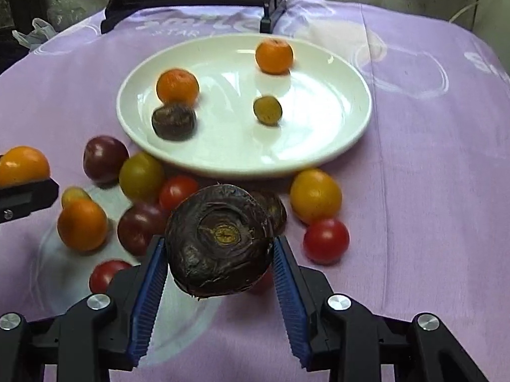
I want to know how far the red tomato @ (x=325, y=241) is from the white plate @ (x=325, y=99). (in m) approximately 0.187 m
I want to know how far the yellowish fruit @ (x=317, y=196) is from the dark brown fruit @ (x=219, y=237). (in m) approximately 0.106 m
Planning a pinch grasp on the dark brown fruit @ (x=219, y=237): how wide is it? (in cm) approximately 4.1 cm
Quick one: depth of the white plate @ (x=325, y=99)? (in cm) approximately 31.5 cm
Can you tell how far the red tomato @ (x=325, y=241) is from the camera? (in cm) approximately 18.0 cm
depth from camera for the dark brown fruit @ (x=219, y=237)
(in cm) approximately 11.4 cm
